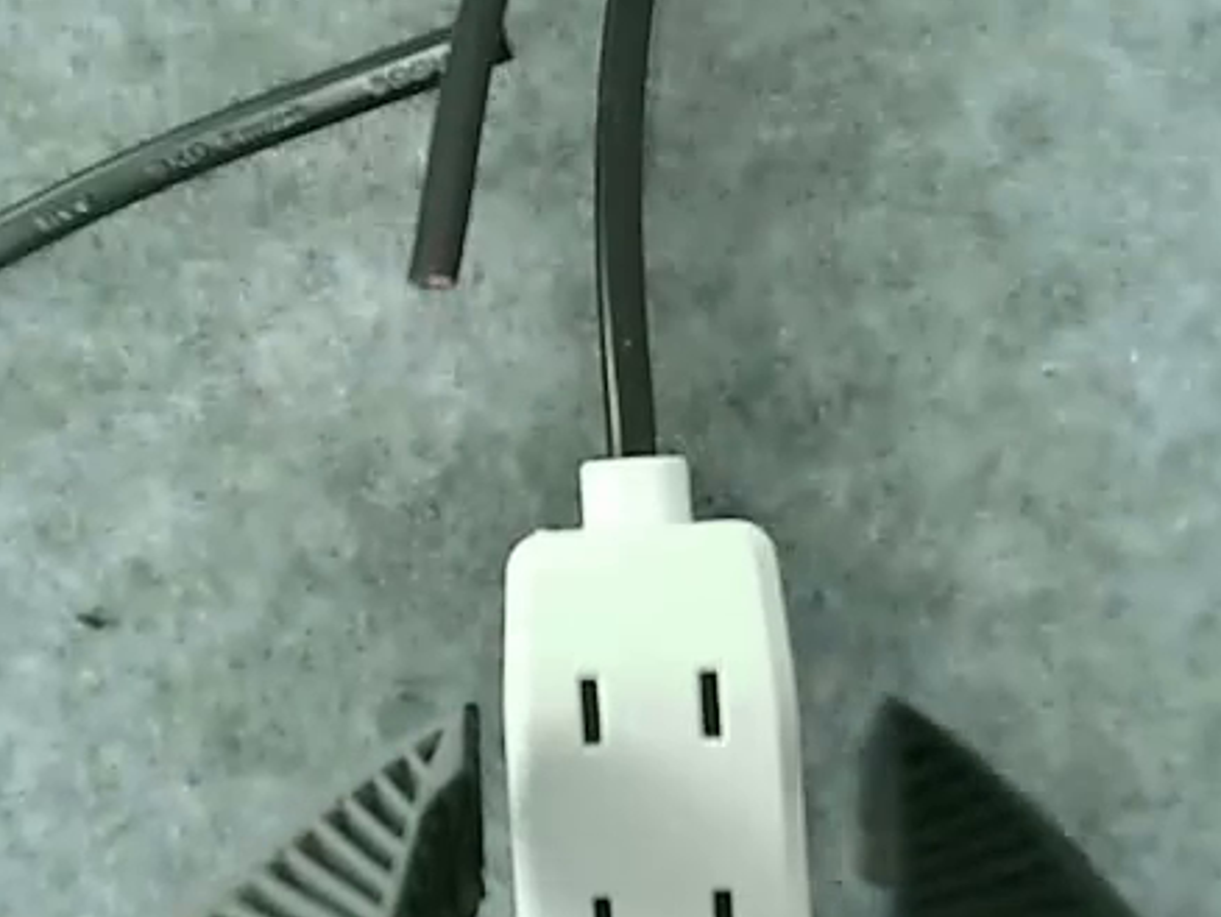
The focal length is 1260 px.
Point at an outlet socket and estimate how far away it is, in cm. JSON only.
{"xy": [653, 818], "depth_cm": 12.7}
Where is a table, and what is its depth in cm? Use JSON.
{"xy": [1177, 274], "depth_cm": 15.2}
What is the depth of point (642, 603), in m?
0.13
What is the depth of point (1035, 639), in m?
0.15
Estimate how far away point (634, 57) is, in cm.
14.6
